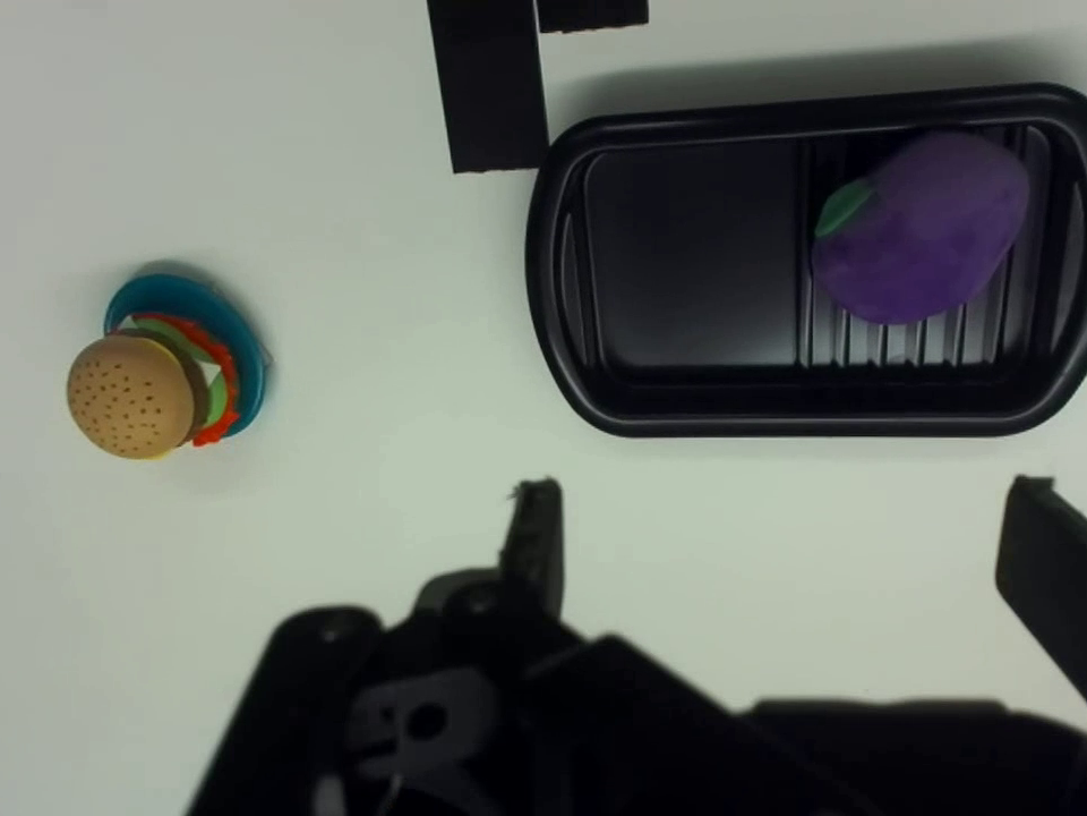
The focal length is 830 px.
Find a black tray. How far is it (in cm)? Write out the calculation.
Pixel: (682, 426)
Endpoints: (816, 100), (842, 436)
Apparent size = √((842 - 816)² + (436 - 100)²) = 337 px
Physical size ≈ 15.5 cm
Distance from the camera = focal length × physical size / apparent size = 830 × 15.5 / 337 = 38.2 cm
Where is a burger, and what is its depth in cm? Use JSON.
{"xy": [143, 392], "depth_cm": 42.6}
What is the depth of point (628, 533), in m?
0.48
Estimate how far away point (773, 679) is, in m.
0.51
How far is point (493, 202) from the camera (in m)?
0.42
